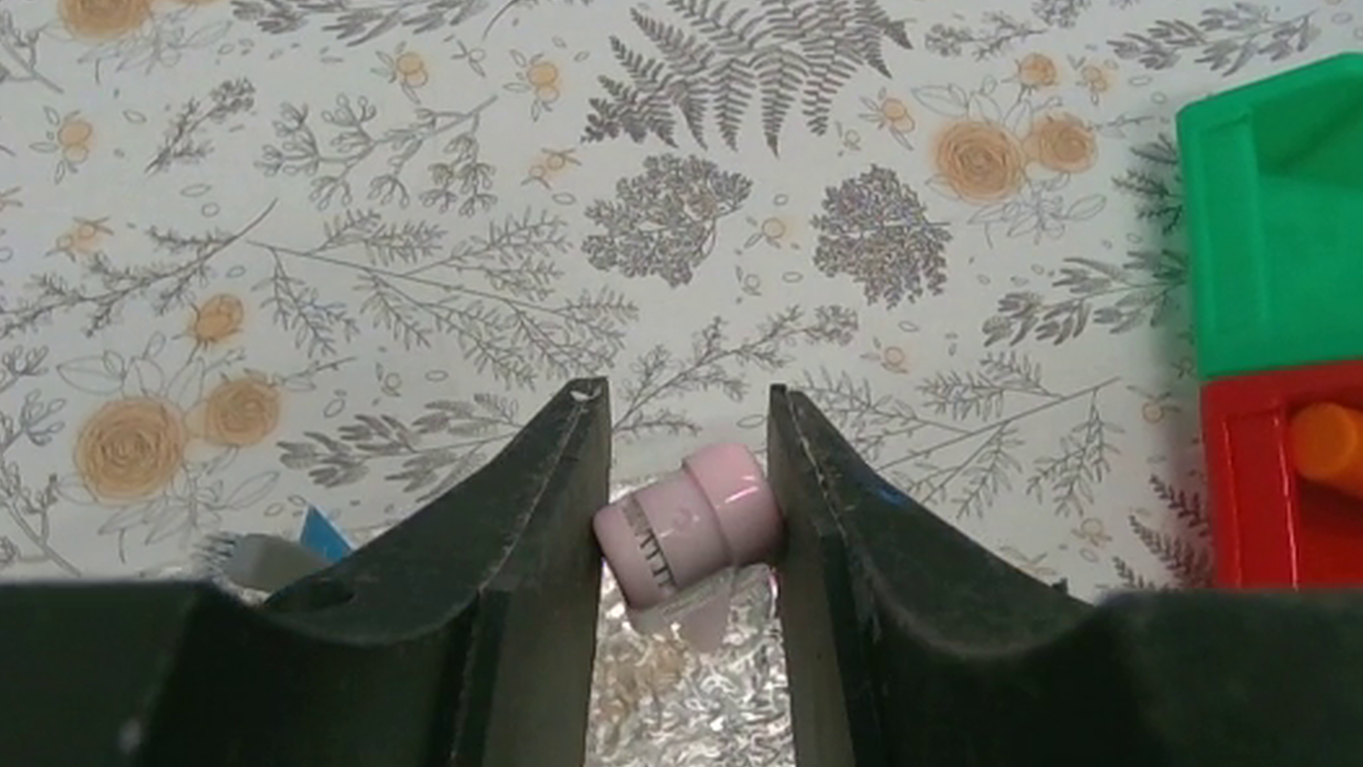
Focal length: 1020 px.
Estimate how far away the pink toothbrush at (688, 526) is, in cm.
12.2
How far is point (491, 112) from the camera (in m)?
0.435
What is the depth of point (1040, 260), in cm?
42.9
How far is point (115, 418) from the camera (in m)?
0.377
